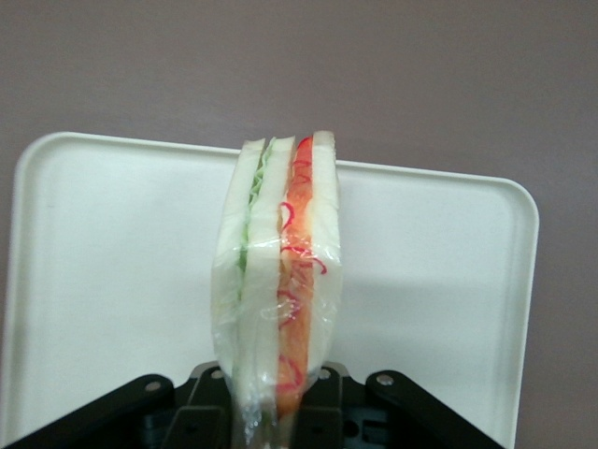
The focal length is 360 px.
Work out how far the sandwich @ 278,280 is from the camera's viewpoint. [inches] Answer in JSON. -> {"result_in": 4.6}
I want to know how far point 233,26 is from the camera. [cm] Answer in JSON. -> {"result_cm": 26.7}
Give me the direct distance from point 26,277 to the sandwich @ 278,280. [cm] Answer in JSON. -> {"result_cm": 23.5}
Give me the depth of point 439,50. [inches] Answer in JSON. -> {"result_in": 11.1}
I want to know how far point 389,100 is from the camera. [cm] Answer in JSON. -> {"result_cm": 27.9}
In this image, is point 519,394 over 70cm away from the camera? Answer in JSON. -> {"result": false}
